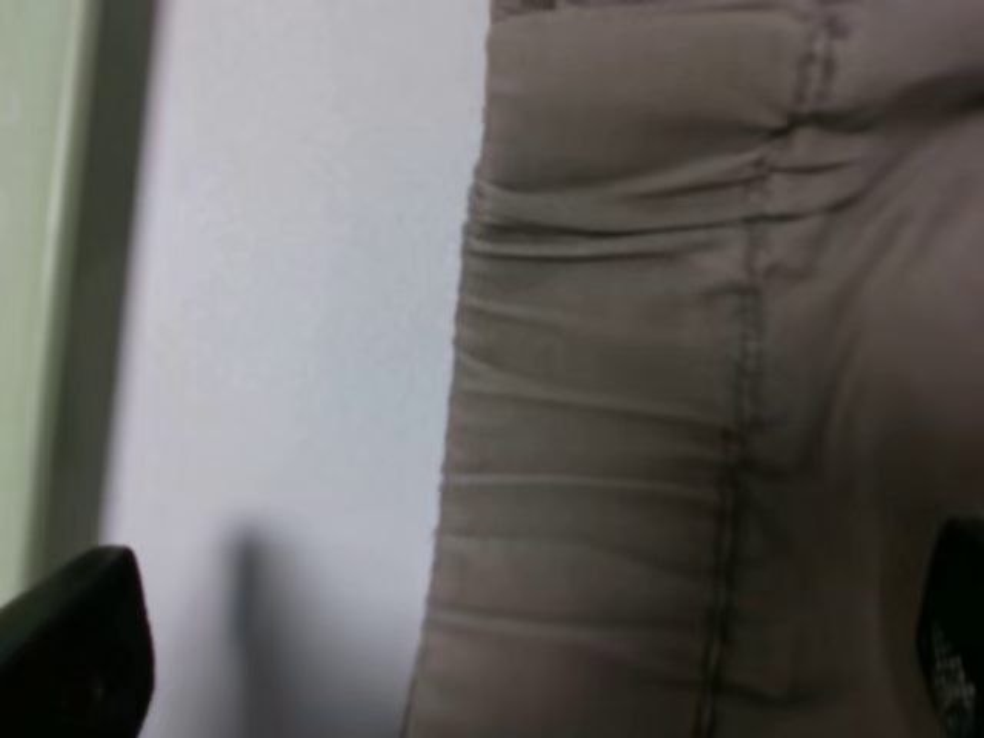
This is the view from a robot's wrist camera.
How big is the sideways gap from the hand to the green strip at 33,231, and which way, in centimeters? For the green strip at 33,231: 7 cm left.
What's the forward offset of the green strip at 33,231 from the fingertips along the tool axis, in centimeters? 3 cm forward.
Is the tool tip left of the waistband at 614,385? Yes.
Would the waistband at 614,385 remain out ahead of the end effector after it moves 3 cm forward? No.
